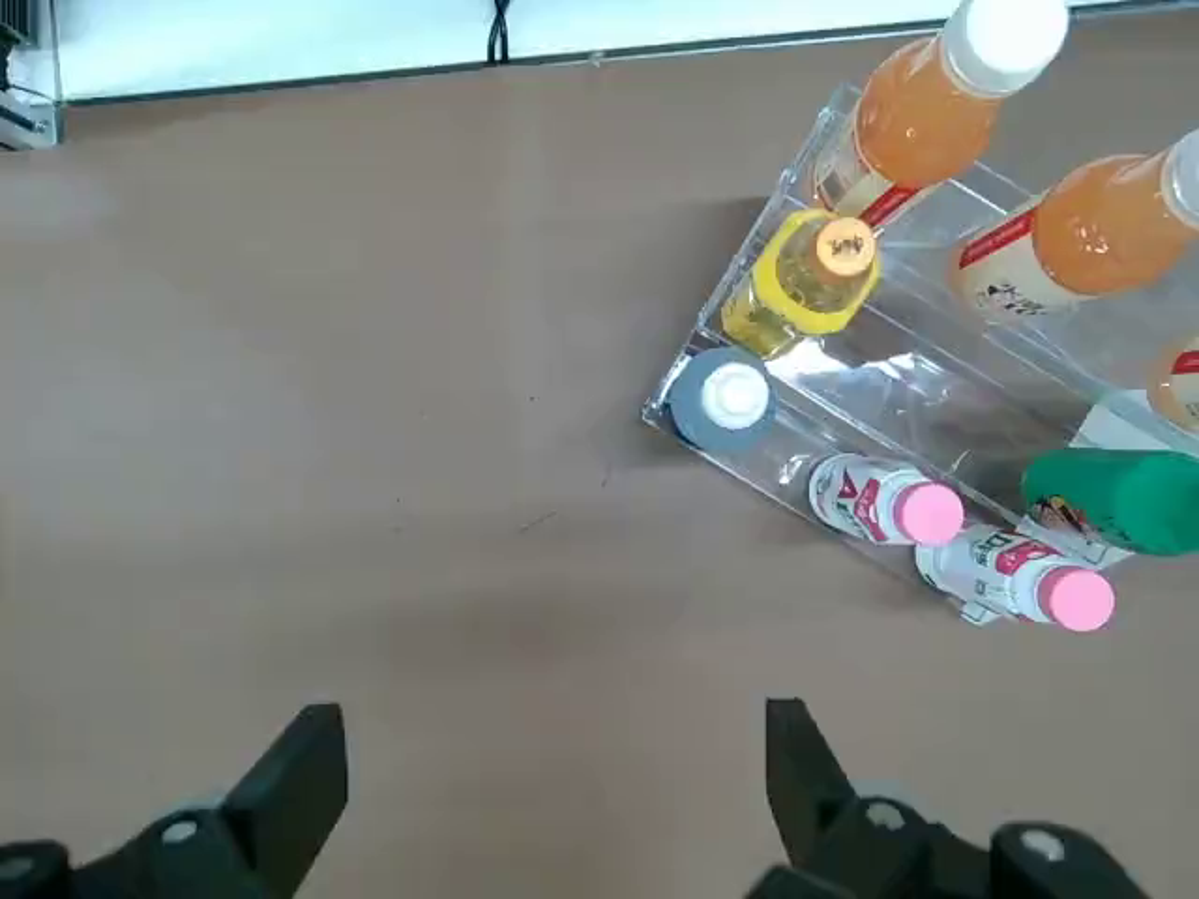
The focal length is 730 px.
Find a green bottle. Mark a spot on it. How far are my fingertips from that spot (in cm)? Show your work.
Where the fingertips would meet: pixel (562, 706), depth ≈ 15.6 cm
Green bottle: pixel (1126, 497), depth ≈ 43.6 cm
Ahead = object depth - fingertip depth = 43.6 - 15.6 = 28.0 cm
Right of the fingertips ≈ 32.7 cm
Down from the fingertips ≈ -2.8 cm
Total distance = √(ahead² + right² + down²) = √(28.0² + 32.7² + (-2.8)²) = 43.1 cm
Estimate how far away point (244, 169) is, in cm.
66.5
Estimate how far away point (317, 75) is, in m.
0.661
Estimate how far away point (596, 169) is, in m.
0.652
